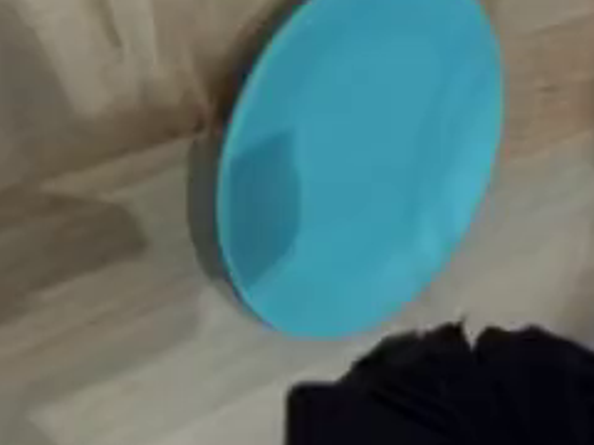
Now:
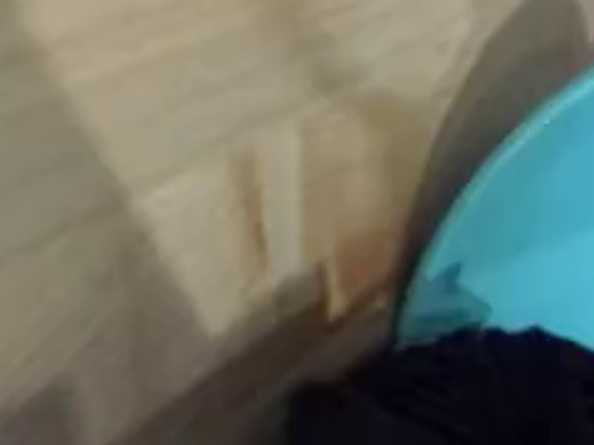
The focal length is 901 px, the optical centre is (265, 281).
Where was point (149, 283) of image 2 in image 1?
[17, 41]
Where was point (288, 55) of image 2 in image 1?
out of view
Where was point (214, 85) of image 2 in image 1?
out of view
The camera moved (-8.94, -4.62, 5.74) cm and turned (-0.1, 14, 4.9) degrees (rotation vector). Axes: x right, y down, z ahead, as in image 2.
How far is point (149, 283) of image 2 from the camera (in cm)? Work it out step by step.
Match in image 1: (17, 41)
Lens distortion: small
Corrected for the turn = (17, 41) rotated by (0.1, -14, -4.9) degrees = (-265, 47)
Parallax in x = -265 − 149 = -414 px
Pixels from centre = -265 − 265 = -530 px
Depth = (focal length × move right − pixels from centre × move ahead) / parallax = (901 × (-8.94) − (-530) × 5.74) / (-414) = (-8054.94 − (-3042.2)) / (-414) = -5012.74 / (-414) = 12.1 cm
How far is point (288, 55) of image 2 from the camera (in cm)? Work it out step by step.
Match in image 1: out of view, so can't triangulate
Depth ≈ 12.9 cm
